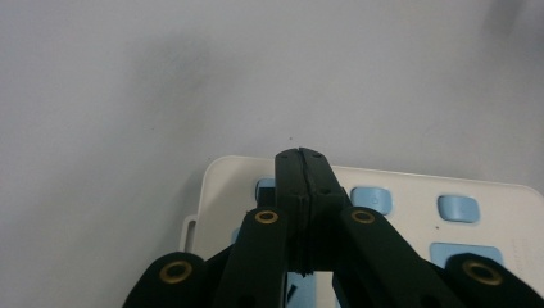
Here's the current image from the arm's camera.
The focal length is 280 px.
1. Please report the distance between the lens and point (x=467, y=78). Answer in inches.
7.8
2. Point (x=64, y=236) — depth? Answer in inches.
5.2
3. Which is closer: point (x=435, y=207), point (x=49, y=93)?
point (x=435, y=207)
